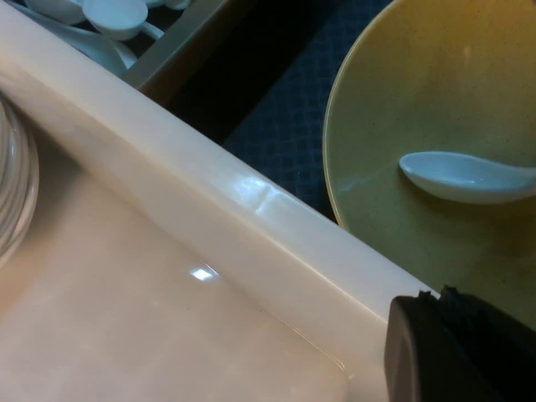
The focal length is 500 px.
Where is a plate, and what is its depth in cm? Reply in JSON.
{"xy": [459, 82], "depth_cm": 30.8}
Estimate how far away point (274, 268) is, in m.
0.210
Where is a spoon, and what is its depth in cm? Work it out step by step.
Pixel: (461, 177)
Opposite edges: (497, 203), (498, 162)
Apparent size = sqrt((498 - 497)**2 + (203 - 162)**2) = 41 px
Actual size ~ 2.5 cm
Depth = focal length * actual size / apparent size = 500 * 2.5 / 41 = 30.5 cm
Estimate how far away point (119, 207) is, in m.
0.344
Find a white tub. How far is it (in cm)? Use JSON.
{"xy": [109, 320], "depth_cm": 32.3}
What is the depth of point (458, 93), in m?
0.311
